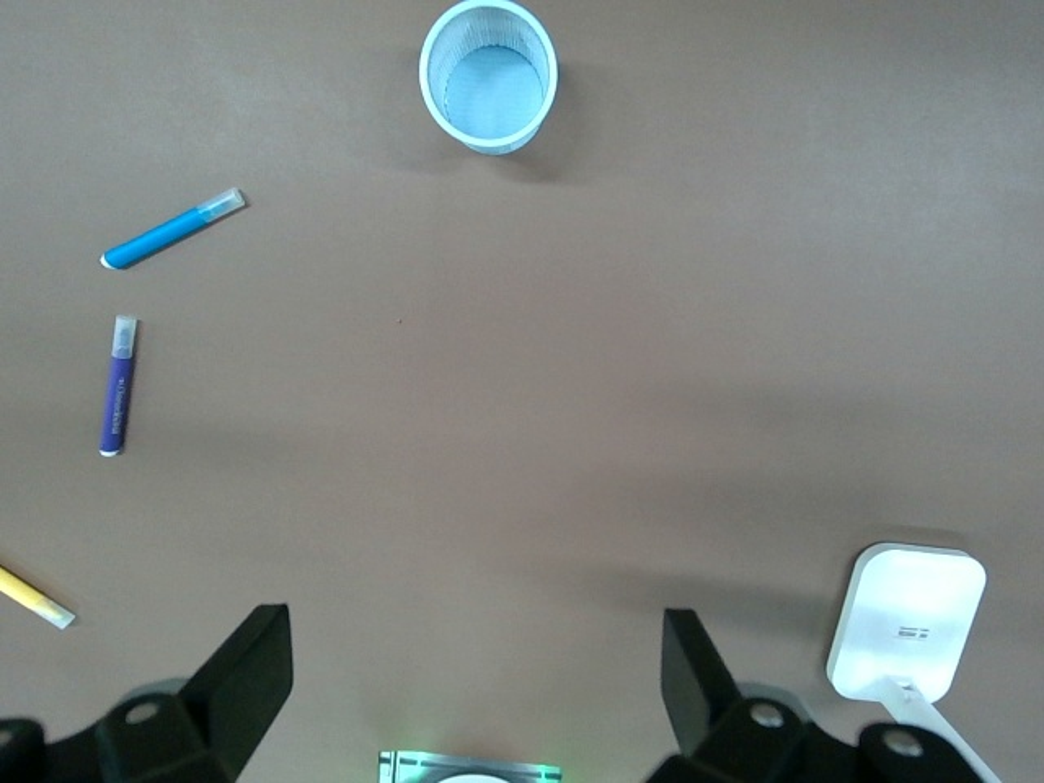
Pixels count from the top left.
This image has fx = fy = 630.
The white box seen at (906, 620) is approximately 12.9 centimeters in width.
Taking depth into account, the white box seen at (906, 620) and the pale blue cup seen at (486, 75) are 62.2 centimeters apart.
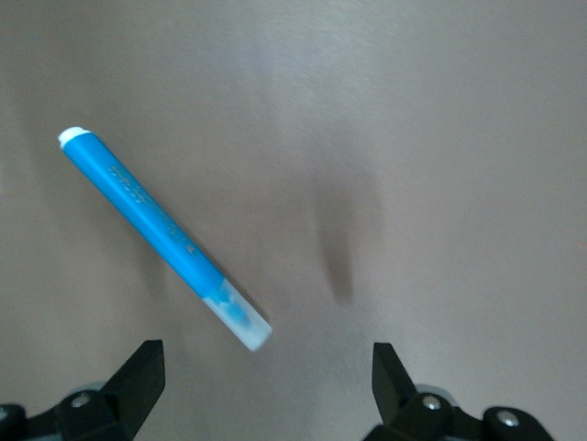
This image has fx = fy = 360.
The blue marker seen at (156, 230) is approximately 1.5 centimeters in width.
